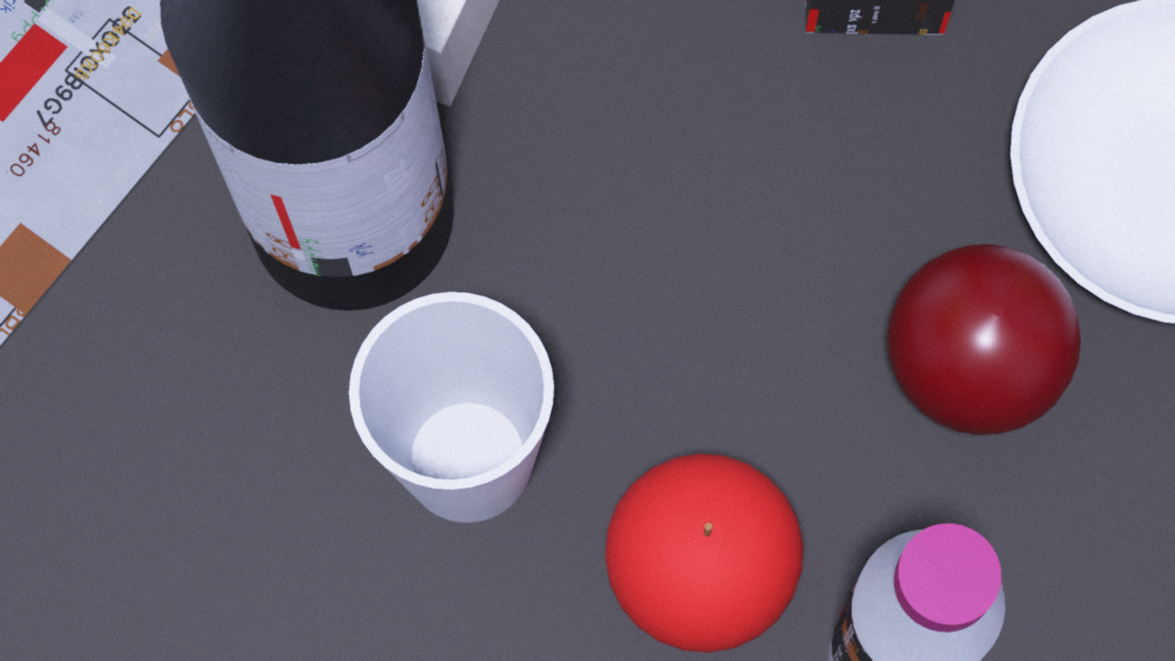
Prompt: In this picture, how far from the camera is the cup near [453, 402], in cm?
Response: Roughly 87.2 cm.

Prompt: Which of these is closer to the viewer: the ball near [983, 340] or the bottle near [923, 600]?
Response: The bottle.

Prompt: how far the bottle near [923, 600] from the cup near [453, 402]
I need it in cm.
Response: Roughly 22.6 cm.

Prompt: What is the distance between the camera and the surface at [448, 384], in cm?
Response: Roughly 85.5 cm.

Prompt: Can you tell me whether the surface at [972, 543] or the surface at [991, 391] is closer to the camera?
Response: The surface at [972, 543].

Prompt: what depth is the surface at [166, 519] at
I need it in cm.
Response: Roughly 86.7 cm.

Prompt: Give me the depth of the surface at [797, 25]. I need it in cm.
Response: Roughly 92.1 cm.

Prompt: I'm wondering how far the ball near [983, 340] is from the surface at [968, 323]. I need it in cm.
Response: Roughly 0.7 cm.

